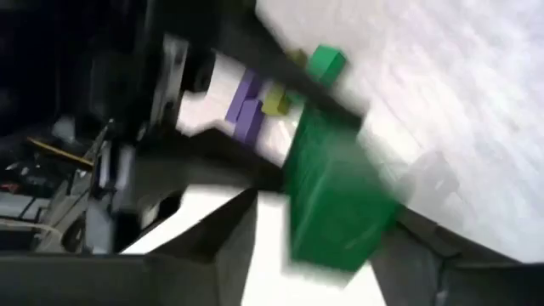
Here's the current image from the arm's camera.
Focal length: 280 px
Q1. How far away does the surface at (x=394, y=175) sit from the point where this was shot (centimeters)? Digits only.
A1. 19.2

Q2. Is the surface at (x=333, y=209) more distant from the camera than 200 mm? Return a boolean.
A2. False

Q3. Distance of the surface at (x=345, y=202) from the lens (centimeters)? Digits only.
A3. 6.5

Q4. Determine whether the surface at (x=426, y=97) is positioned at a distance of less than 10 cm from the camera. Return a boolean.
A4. False

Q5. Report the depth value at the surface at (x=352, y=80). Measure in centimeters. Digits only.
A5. 24.6

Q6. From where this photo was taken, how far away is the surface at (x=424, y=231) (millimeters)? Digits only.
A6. 69

